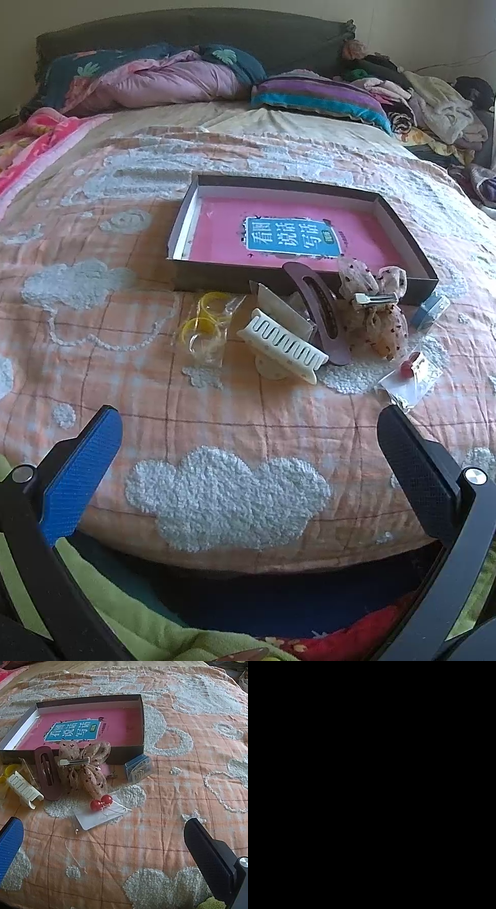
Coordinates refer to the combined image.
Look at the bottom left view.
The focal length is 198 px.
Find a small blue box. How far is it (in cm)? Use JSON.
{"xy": [138, 769], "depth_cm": 30.5}
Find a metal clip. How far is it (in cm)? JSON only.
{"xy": [76, 762], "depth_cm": 29.6}
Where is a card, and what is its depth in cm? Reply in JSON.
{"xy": [96, 818], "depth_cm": 26.8}
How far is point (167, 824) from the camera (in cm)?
25.4
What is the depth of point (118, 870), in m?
0.22
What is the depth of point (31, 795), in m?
0.29
